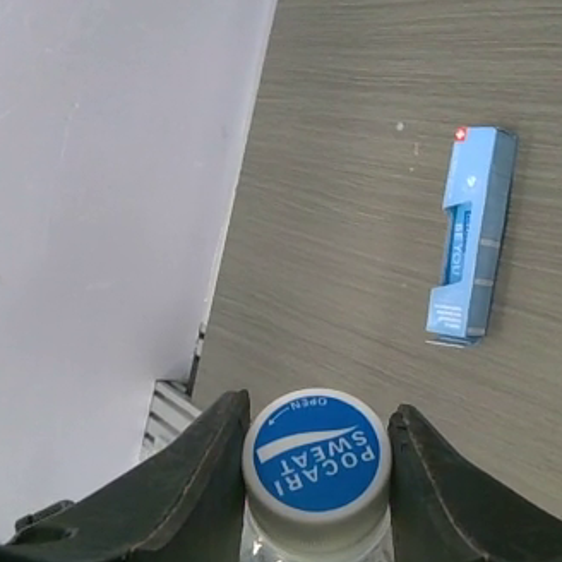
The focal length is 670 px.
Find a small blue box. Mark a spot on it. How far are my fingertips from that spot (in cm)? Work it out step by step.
Where the fingertips would meet: pixel (317, 416), depth ≈ 14.9 cm
Small blue box: pixel (472, 233), depth ≈ 50.8 cm
Ahead = object depth - fingertip depth = 50.8 - 14.9 = 35.9 cm
Right of the fingertips ≈ 11.0 cm
Down from the fingertips ≈ -9.5 cm
Distance = √(ahead² + right² + down²) = √(35.9² + 11.0² + (-9.5)²) = 38.7 cm
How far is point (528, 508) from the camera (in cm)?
8.7
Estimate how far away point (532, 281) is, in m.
0.506
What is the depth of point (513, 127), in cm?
52.1
